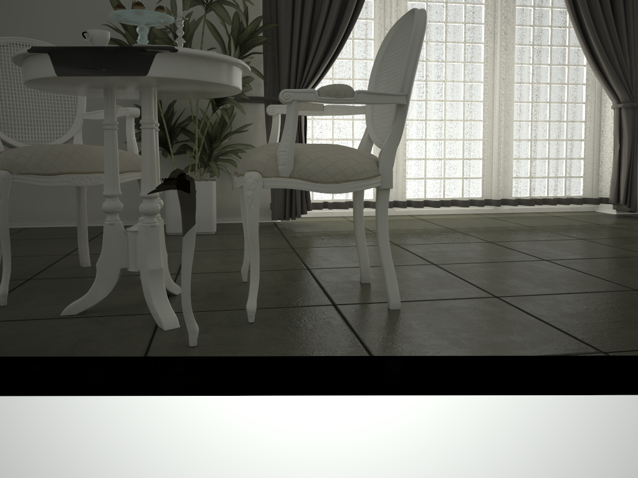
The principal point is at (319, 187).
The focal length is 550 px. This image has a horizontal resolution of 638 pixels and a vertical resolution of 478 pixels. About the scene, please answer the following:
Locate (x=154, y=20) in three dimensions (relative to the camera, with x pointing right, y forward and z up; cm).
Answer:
(-55, 183, 55)

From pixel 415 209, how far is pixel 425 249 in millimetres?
1776

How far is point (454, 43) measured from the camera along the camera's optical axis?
4441 mm

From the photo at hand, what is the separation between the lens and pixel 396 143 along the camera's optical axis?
1.86 m

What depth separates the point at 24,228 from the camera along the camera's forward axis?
396 centimetres

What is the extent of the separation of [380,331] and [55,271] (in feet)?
5.33

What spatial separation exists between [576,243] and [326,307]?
2.05m

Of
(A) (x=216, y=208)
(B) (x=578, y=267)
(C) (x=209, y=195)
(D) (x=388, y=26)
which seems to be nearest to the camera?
(B) (x=578, y=267)

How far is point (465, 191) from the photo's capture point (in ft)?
14.7

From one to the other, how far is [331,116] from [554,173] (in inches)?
77.2

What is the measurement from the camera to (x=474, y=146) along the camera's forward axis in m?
4.57

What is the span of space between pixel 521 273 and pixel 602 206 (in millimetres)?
3104

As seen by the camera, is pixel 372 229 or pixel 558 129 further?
pixel 558 129

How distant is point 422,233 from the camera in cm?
370

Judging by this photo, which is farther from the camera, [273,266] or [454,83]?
[454,83]

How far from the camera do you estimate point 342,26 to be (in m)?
4.04

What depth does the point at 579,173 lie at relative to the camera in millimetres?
4665

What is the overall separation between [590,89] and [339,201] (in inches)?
92.0

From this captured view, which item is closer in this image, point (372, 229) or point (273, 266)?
point (273, 266)

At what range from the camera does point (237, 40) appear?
369cm

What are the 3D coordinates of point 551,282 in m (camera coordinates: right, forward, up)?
(0.96, 2.27, -0.39)

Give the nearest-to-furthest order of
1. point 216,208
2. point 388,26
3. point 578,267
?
point 578,267
point 216,208
point 388,26

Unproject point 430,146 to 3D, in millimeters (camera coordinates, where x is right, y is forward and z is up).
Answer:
(911, 4506, 332)
